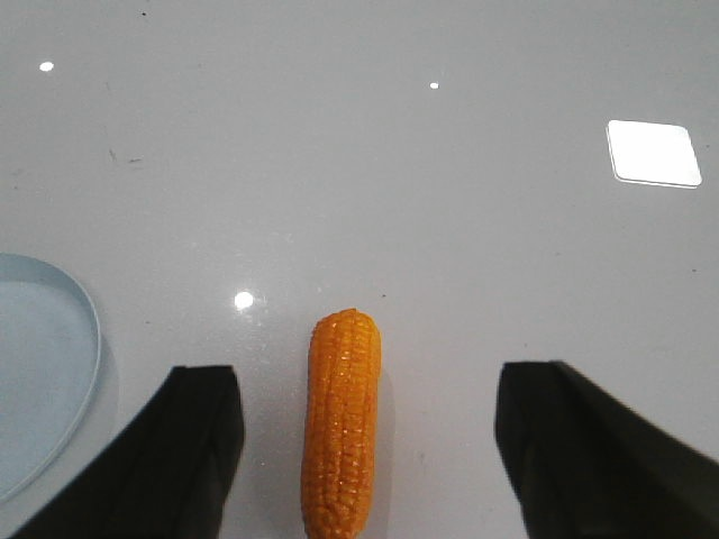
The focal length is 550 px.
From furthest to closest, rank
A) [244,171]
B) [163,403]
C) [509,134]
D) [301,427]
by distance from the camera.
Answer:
1. [509,134]
2. [244,171]
3. [301,427]
4. [163,403]

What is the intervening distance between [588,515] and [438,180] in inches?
15.62

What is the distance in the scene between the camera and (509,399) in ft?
0.34

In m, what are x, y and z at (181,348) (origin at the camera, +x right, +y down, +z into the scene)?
(-0.116, 0.061, 0.368)

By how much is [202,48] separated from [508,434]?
21.43 inches

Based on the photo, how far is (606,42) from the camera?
1.883ft

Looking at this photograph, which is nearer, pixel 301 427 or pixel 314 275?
pixel 301 427

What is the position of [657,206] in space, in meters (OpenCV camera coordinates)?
(0.241, -0.040, 0.445)

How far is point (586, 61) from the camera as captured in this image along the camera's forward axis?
0.55m

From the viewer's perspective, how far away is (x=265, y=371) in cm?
36.0

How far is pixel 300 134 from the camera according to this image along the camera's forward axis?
1.604ft

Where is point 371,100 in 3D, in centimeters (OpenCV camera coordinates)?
(1.4, -14.5, 51.6)

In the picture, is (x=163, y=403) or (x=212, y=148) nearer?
(x=163, y=403)

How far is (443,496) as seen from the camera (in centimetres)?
31.8

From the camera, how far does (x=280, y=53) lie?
0.56 metres

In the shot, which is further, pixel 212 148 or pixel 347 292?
pixel 212 148

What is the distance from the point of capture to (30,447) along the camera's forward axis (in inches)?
12.96

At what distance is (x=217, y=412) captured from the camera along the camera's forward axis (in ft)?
0.32

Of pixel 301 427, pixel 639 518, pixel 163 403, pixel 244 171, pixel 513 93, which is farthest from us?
pixel 513 93

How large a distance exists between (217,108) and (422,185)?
20.3 cm

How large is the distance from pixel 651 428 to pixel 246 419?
290mm

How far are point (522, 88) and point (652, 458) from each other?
50.3cm

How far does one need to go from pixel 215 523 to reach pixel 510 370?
0.06 m
